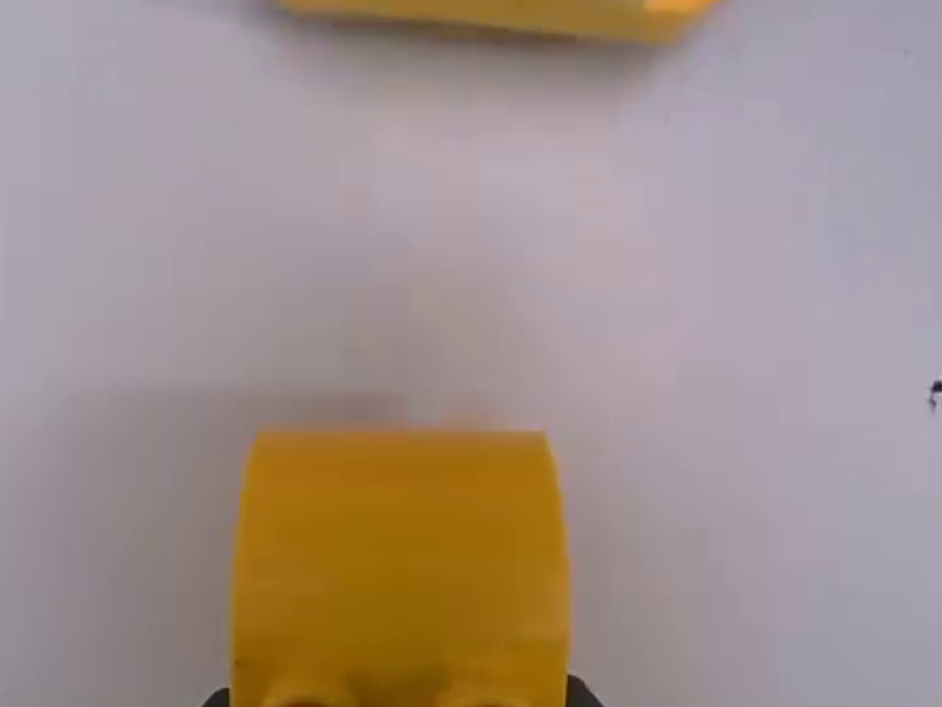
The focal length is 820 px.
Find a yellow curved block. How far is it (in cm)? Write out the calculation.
Pixel: (404, 586)
Endpoints: (232, 679), (564, 679)
Apparent size = 564 - 232 = 332 px
Actual size ≈ 3.1 cm
Depth = focal length × actual size / apparent size = 820 × 3.1 / 332 = 7.7 cm
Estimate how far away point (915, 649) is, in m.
0.11
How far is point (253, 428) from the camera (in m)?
0.11
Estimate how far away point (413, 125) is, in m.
0.10
